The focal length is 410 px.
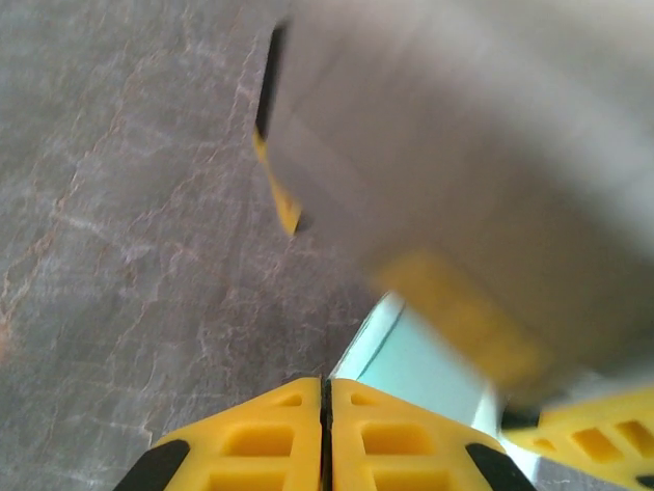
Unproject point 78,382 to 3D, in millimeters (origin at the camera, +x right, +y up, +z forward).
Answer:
(-108, -60, 174)

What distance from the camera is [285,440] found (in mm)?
70

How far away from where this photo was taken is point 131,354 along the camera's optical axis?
0.611 ft

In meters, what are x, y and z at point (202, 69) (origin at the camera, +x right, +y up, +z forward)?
(-0.083, 0.118, 0.271)

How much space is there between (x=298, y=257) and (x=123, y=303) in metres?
0.10

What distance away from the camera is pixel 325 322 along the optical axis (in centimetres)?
22.8

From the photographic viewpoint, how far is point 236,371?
0.20 metres

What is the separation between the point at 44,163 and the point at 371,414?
0.715 ft

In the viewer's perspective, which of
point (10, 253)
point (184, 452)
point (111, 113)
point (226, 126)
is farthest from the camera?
point (226, 126)

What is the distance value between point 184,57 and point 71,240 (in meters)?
0.14

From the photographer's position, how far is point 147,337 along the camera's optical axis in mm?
192

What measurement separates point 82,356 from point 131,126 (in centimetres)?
13.1

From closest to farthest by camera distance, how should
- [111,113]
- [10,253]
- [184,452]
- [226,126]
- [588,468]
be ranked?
[184,452], [588,468], [10,253], [111,113], [226,126]

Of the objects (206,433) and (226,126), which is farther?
(226,126)

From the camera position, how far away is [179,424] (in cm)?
18.2

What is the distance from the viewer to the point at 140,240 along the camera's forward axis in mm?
210

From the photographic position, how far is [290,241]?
241 mm

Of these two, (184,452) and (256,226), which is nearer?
(184,452)

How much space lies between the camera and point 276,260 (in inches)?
9.16

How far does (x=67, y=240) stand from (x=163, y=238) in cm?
4.4

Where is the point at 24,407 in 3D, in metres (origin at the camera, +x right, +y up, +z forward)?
(-0.125, -0.067, 0.164)

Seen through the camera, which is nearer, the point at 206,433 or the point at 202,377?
the point at 206,433

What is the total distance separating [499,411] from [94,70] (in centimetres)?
27.5
